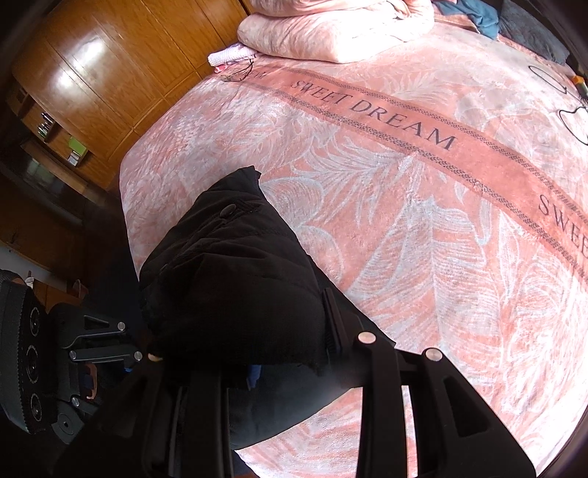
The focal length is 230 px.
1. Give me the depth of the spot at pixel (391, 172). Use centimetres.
29
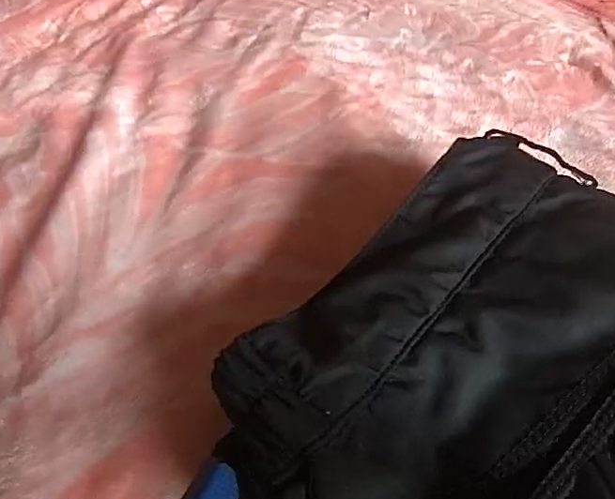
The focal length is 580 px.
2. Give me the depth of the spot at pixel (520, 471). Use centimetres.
13
